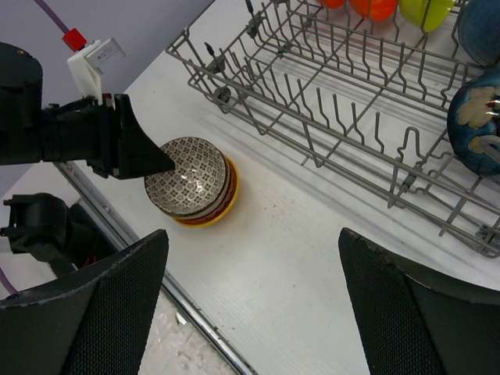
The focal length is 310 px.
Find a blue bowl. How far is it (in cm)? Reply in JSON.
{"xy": [471, 120], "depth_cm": 31.0}
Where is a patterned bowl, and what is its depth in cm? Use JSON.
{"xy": [188, 191], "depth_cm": 42.4}
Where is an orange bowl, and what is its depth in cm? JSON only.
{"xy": [380, 13], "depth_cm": 48.3}
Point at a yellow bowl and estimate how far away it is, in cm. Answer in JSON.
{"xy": [436, 16], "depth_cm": 45.2}
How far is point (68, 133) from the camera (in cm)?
32.8
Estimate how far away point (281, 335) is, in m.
0.40
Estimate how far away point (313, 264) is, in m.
0.42
